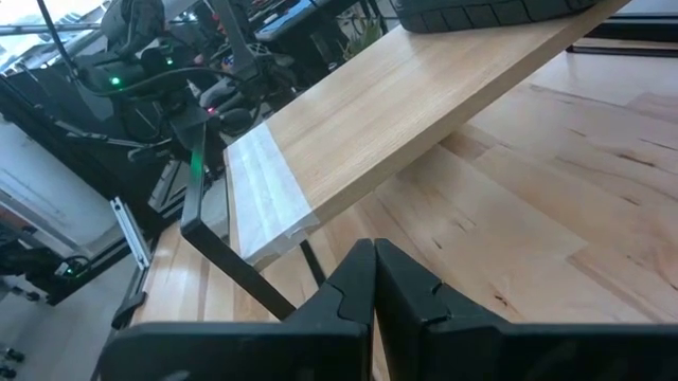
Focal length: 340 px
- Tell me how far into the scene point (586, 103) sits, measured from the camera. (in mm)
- ~340 mm.
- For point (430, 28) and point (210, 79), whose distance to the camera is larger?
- Point (210, 79).
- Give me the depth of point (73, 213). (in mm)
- ~3443 mm.
